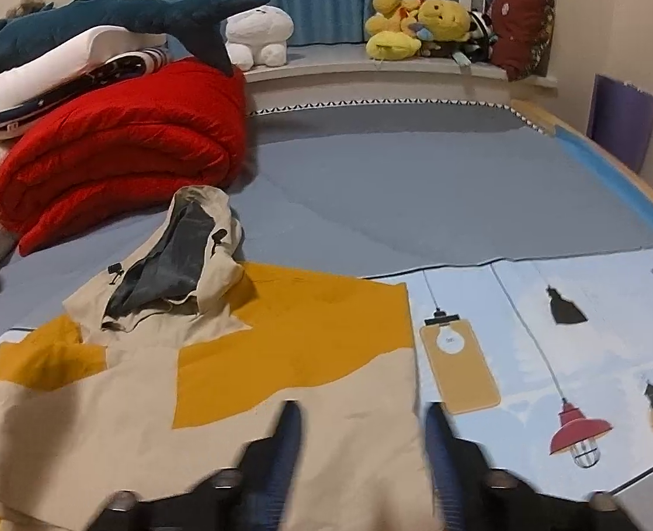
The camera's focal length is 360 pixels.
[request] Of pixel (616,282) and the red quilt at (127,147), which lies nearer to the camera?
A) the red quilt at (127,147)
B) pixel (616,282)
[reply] B
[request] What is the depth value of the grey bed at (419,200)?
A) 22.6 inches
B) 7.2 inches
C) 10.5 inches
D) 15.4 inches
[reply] A
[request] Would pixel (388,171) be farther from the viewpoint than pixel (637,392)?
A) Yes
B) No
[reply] A
